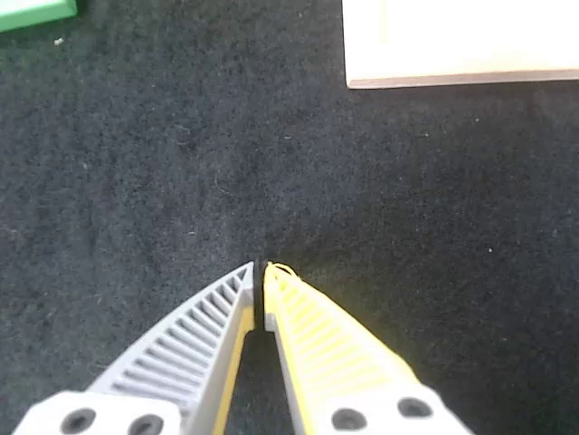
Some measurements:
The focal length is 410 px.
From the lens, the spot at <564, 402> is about 0.125 m away.
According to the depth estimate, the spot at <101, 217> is 0.131 m from the camera.
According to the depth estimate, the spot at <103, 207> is 0.131 m from the camera.
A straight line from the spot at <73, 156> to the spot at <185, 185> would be 0.037 m long.
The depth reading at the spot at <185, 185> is 0.130 m.
